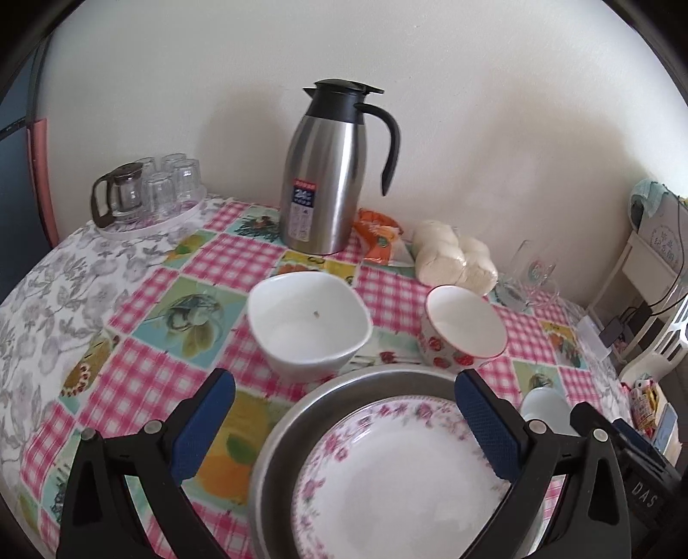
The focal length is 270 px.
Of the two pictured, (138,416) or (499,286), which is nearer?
(138,416)

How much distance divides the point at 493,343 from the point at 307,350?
21.7cm

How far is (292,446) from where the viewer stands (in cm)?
15.3

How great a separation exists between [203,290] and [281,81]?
0.430 meters

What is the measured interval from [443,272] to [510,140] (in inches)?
12.89

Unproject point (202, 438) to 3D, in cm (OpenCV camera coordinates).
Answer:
(-4.8, 4.9, 7.1)

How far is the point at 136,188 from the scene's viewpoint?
0.373 meters

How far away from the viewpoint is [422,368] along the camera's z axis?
22.0 cm

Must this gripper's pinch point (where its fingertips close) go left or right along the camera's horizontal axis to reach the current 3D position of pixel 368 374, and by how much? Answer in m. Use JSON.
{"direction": "right", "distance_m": 0.021}

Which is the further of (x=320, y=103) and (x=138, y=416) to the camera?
(x=320, y=103)

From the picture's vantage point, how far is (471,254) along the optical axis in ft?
1.292

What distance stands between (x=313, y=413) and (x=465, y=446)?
0.449 feet

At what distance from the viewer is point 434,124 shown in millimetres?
403

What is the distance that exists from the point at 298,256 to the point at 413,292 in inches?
7.45

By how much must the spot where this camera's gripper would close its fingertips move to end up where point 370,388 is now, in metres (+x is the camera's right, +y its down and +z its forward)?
(0.022, 0.039, 0.070)

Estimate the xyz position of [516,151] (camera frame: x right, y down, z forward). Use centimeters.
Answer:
(35.3, -29.5, 39.3)

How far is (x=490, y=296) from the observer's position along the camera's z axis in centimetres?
44.5

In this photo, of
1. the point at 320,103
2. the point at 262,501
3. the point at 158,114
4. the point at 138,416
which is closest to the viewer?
the point at 262,501

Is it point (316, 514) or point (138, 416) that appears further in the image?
point (138, 416)

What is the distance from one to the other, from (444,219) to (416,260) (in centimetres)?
18.5

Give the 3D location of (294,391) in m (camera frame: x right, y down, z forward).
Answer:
(-0.047, 0.094, 0.245)

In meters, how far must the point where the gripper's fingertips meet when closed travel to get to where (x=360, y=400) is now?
0.077

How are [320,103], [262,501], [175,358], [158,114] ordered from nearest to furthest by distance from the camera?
[262,501] → [175,358] → [320,103] → [158,114]

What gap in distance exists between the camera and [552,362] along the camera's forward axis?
1.098 ft

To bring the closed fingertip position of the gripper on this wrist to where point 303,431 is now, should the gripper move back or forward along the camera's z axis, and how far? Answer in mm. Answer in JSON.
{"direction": "forward", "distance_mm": 32}

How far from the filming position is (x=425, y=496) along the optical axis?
163 millimetres

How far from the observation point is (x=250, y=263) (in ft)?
1.220
